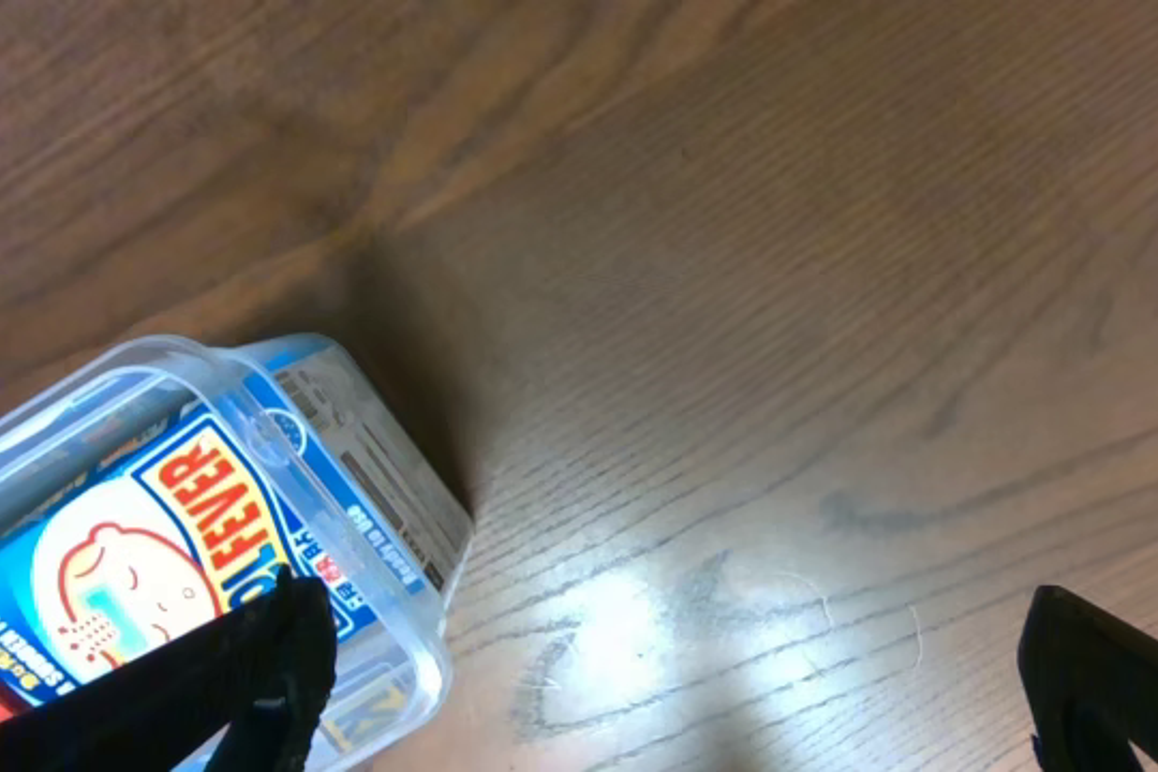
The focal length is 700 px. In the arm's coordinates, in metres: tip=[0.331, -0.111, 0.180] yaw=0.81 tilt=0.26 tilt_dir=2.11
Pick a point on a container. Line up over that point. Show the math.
Container: pixel (174, 406)
Going straight down, the gripper lands at: (645, 383)
Offset right in the image ≈ -0.162 m
Offset up in the image ≈ 0.000 m
Image right, in the arm's axes = (cos(yaw), sin(yaw)) = (cos(0.81), sin(0.81)) = (0.689, 0.724)
Image up, in the arm's axes = (-sin(yaw), cos(yaw)) = (-0.724, 0.689)
Move = offset right × image right + offset up × image up = -0.162 × (0.689, 0.724) + 0.000 × (-0.724, 0.689) = (-0.112, -0.117) m
New position = tip + move = (0.331, -0.111) + (-0.112, -0.117) = (0.219, -0.228) m
Length of the move = √((-0.112)² + (-0.117)²) = 0.162 m
Lined up already (within 0.02 m)? 0.162 ≥ 0.02, so no
